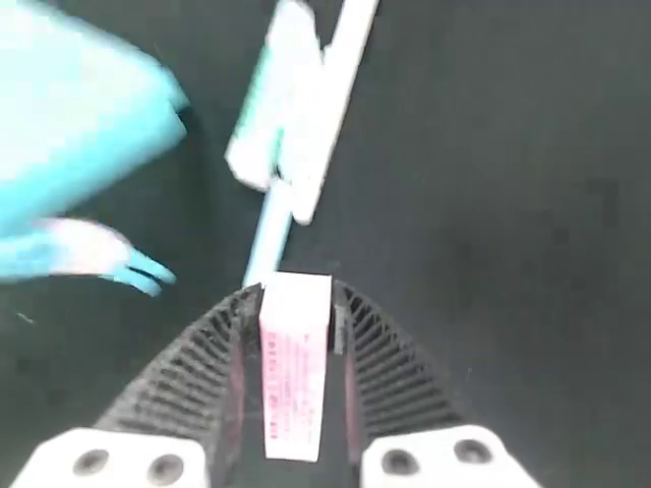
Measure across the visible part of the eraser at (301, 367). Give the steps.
Actual span ≈ 1.8 cm
Endpoints: (261, 365), (325, 369)
Apparent span = √((325 - 261)² + (369 - 365)²) = 64 px
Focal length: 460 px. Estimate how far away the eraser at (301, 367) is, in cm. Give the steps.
Depth = focal length · actual span / apparent span = 460 · 1.8 / 64 = 12.9 cm
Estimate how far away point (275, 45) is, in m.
0.264
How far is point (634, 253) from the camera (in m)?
0.281
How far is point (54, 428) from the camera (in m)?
0.254
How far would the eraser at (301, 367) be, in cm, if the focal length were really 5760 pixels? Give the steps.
Depth = focal length · actual span / apparent span = 5760 · 1.8 / 64 = 162.0 cm
